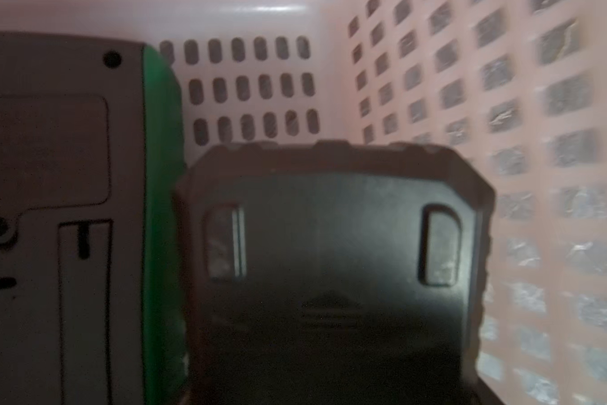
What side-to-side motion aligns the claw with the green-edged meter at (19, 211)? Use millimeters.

Left by 88 millimeters.

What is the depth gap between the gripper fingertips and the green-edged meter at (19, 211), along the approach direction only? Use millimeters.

12 millimeters.

